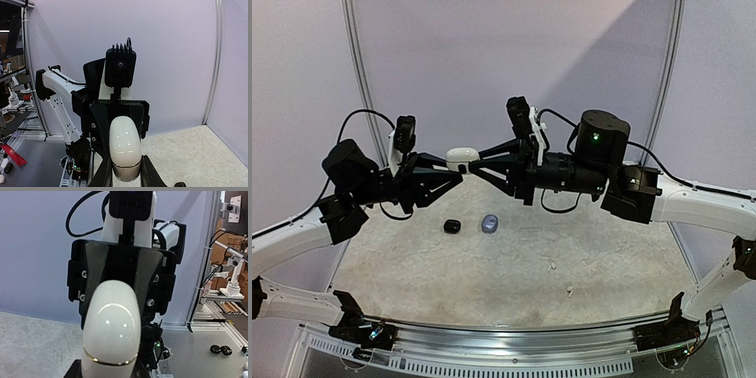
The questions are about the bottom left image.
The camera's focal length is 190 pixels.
As the gripper's camera sees it, which way, up or down, to aim at the white case at [111, 333]? Answer in a sentence. Per the wrist feed, pointing the jaws at the white case at [111, 333] needs a move up.
